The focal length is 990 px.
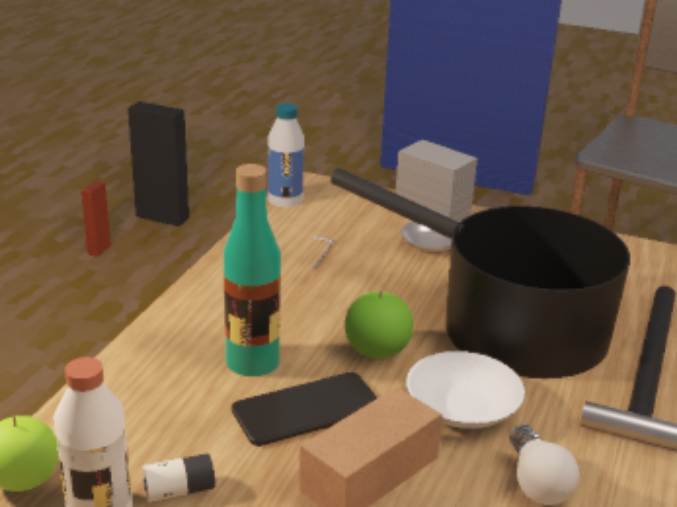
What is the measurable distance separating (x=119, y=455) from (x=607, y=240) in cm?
62.0

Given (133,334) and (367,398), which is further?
(133,334)

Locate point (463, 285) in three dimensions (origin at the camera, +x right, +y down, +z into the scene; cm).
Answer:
(13.8, 3.6, 108.7)

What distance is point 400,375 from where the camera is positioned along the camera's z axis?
1.080 m

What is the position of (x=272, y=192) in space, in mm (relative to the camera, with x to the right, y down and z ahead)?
(-96, -89, 1426)

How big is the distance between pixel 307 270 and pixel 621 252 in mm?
394

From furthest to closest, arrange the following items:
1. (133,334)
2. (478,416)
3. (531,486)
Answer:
(133,334), (478,416), (531,486)

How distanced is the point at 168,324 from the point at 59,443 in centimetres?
33.5

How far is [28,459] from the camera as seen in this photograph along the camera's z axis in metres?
0.872

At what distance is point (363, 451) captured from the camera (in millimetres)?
883

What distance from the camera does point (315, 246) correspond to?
132.9 centimetres

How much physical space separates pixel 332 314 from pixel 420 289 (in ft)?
0.420

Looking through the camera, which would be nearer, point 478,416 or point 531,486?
point 531,486

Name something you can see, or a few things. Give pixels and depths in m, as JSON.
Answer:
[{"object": "block", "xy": [438, 178], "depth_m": 1.364}, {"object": "phone", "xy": [301, 408], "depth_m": 1.010}, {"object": "bottle", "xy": [92, 449], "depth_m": 0.817}, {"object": "bulb", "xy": [543, 467], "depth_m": 0.882}]

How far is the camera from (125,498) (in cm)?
86.6

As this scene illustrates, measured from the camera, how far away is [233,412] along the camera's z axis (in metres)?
1.007

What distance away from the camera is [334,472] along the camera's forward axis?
2.830 feet

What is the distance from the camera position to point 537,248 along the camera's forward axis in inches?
48.02
